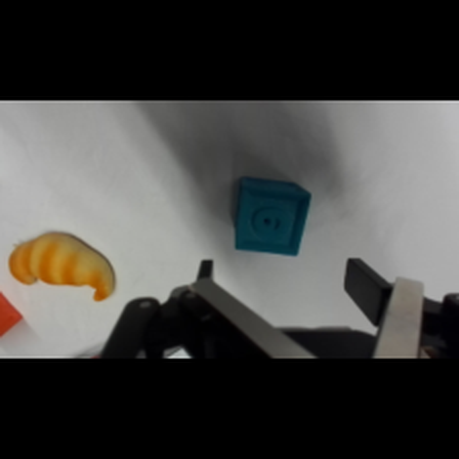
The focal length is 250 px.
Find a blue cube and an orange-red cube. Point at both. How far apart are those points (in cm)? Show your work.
Blue cube: at (271, 216), depth: about 19.4 cm
Orange-red cube: at (7, 314), depth: about 28.5 cm
Difference across the image: about 30.8 cm
Depth difference = 28.5 - 19.4 = 9.1 cm
Total distance = sqrt(difference across the image^2 + depth difference^2) = sqrt(30.8^2 + 9.1^2) = 32.1 cm
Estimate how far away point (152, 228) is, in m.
0.26
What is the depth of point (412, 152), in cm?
22.8
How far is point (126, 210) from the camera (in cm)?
25.2
